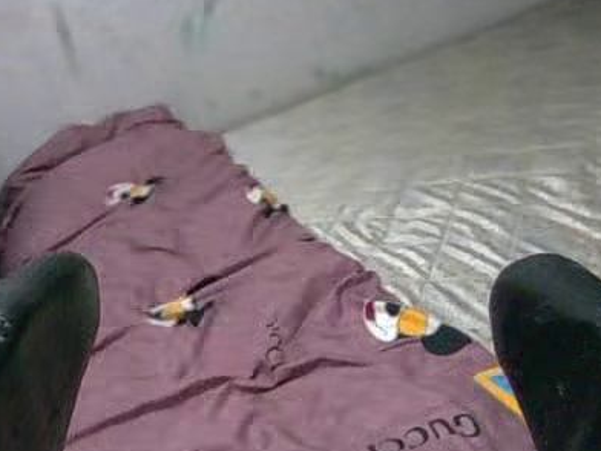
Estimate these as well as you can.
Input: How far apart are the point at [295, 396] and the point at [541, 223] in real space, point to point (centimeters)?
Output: 41.6 cm
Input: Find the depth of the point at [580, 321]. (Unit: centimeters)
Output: 7.6 cm
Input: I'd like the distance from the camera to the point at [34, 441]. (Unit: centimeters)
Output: 7.2 cm
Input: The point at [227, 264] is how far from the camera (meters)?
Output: 0.892 m
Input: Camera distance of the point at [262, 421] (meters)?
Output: 0.606 m
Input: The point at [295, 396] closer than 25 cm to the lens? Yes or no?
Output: no
